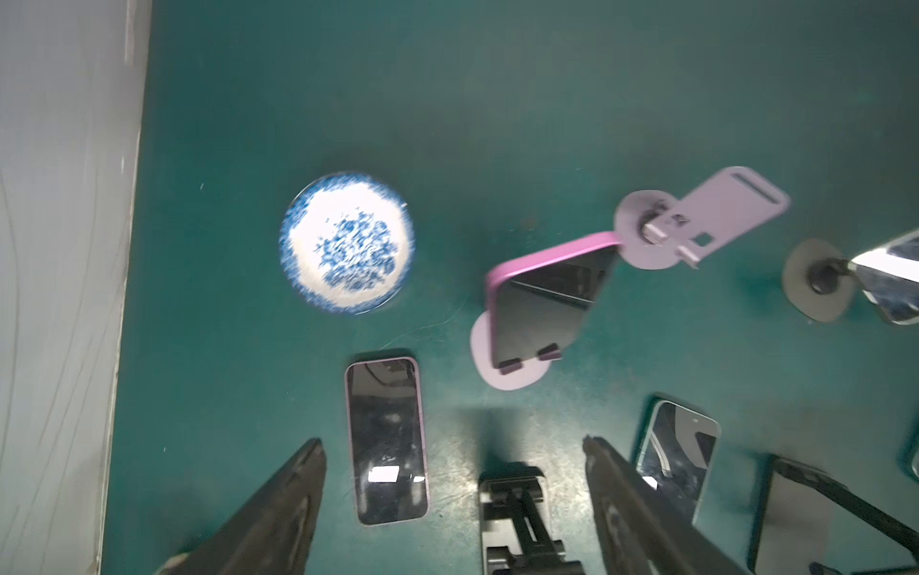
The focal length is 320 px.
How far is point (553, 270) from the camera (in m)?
0.160
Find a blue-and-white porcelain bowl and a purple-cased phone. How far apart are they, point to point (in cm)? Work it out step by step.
Blue-and-white porcelain bowl: at (346, 242), depth ≈ 32.6 cm
Purple-cased phone: at (387, 450), depth ≈ 31.7 cm
Difference in the image plane ≈ 19.7 cm
Depth difference = 32.6 − 31.7 = 0.9 cm
Straight-line distance = √(difference in the image plane² + depth difference²) = √(19.7² + 0.9²) = 19.7 cm
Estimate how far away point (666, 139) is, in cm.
36.5
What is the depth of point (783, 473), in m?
0.332
